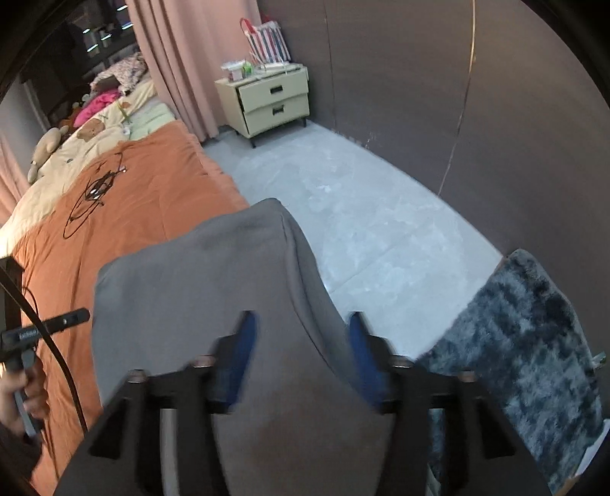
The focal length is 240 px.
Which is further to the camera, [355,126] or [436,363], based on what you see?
[355,126]

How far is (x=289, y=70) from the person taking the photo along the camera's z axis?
118.4 cm

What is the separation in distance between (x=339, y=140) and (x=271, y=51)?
85.6 cm

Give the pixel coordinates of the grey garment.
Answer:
(214,290)

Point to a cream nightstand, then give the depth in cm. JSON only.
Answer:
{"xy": [267, 99], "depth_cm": 124.6}

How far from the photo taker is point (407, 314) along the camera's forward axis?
74.8 cm

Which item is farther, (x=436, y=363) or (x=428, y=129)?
(x=428, y=129)

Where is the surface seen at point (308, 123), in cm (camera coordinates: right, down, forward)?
(7.4, -97.8, 157.7)

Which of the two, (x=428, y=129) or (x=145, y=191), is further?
(x=428, y=129)

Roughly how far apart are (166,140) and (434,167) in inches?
45.44

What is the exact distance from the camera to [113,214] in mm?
430

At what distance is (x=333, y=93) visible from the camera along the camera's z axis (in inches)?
47.53

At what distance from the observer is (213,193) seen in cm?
41.2

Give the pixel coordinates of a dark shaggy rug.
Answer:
[534,343]

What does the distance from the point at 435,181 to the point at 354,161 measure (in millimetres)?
470

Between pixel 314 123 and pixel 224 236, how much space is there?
163.7cm

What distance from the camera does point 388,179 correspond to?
114.2cm

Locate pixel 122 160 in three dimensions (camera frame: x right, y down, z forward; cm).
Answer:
(-59.9, -32.4, 59.7)

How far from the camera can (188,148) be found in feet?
1.782

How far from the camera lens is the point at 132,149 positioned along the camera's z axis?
0.626m
